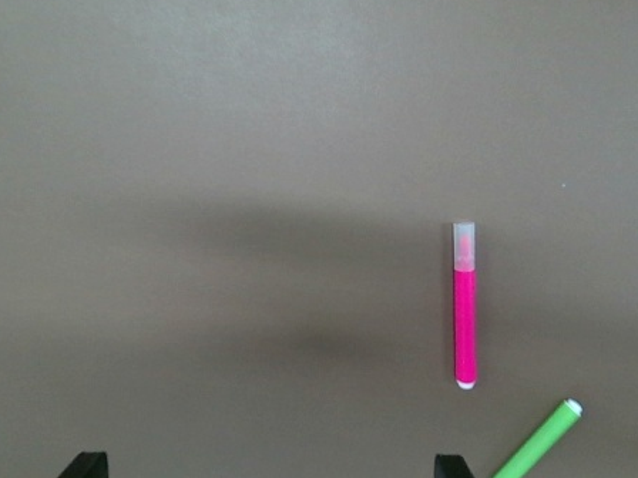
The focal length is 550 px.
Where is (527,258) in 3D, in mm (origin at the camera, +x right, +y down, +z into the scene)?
(159, 15, 422)

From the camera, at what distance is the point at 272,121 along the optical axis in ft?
1.284

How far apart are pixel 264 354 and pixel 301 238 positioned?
0.098 m

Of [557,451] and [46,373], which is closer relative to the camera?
[46,373]

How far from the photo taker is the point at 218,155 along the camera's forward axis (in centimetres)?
39.5

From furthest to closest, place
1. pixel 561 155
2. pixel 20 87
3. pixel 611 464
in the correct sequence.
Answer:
pixel 611 464 → pixel 561 155 → pixel 20 87

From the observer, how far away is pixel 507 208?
16.24 inches

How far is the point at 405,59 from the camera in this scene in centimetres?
38.6

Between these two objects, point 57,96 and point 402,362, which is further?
point 402,362

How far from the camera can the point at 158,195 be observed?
0.399m

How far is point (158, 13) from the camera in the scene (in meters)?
0.373

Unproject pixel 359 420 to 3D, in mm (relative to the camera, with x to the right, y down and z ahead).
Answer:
(33, 148, 446)

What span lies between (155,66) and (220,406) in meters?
0.262

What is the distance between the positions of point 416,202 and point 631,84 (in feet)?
0.564

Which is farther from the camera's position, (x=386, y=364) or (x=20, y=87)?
(x=386, y=364)

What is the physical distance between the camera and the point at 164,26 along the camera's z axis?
375mm

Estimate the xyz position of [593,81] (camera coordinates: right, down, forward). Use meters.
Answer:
(0.194, -0.111, 0.395)

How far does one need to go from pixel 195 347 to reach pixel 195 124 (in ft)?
0.557

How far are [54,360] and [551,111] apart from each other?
0.418m

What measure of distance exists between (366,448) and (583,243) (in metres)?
0.236

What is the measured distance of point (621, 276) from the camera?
0.428 m

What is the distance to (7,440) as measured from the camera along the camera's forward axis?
437 millimetres

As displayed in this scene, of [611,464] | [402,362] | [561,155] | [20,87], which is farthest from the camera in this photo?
[611,464]
